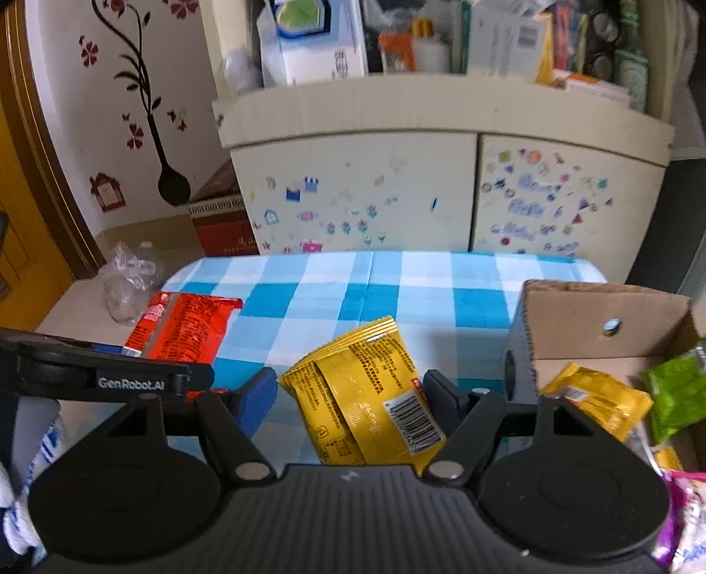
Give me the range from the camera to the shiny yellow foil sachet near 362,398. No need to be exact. 127 mm or so.
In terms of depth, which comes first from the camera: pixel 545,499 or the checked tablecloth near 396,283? Pixel 545,499 is closest.
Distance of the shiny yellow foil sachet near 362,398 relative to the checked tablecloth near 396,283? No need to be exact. That's roughly 228 mm.
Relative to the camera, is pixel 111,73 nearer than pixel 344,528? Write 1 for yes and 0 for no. 0
